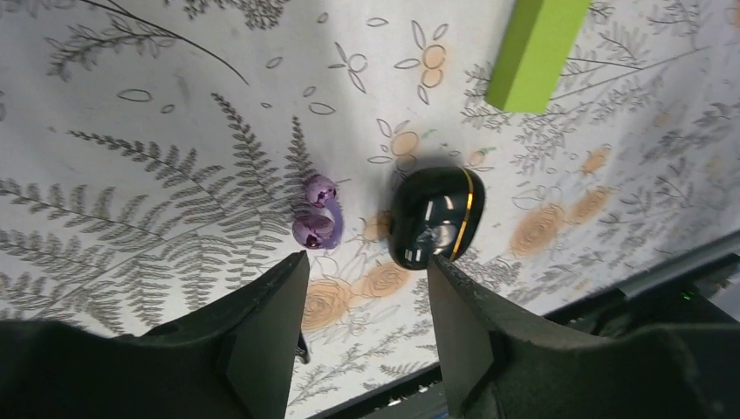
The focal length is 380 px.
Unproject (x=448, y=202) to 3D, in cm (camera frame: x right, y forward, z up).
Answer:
(3.3, 16.3, 0.5)

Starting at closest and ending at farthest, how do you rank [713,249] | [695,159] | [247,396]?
[247,396]
[695,159]
[713,249]

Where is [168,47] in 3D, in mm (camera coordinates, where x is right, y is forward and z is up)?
(-60, 111, 49)

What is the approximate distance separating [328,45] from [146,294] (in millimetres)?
125

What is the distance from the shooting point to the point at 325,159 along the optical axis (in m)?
0.152

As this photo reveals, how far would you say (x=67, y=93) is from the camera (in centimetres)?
10.7

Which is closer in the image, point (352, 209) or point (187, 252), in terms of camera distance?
point (187, 252)

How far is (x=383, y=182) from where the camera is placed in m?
0.170

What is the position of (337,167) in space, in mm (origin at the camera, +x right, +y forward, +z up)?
(-14, 156, 19)

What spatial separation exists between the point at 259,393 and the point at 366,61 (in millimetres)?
111

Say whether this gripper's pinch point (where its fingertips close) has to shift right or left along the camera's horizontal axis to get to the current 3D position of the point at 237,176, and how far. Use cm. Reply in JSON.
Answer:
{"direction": "left", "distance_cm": 4.9}

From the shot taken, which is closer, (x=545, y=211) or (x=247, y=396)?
(x=247, y=396)

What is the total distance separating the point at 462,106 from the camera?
0.163 m

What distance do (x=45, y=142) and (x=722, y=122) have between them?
0.365 meters

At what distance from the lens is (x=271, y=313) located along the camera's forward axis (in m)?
0.098

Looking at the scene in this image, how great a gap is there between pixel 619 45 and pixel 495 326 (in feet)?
0.563

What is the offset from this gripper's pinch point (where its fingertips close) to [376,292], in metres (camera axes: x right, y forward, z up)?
(0.005, 0.065, -0.026)

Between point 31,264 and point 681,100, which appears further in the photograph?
point 681,100

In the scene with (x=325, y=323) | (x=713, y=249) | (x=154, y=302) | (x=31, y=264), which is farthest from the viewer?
(x=713, y=249)

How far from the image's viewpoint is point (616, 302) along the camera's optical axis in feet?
1.161

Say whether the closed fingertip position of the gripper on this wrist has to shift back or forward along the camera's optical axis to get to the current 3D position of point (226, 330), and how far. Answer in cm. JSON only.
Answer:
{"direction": "back", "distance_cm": 7.6}

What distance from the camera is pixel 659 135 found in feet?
0.762

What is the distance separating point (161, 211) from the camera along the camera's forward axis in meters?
0.138

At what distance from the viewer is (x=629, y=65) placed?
0.188 metres

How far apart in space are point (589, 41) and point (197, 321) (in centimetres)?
19.2

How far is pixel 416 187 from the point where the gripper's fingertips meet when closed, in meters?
0.039

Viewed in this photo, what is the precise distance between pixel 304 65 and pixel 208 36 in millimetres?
31
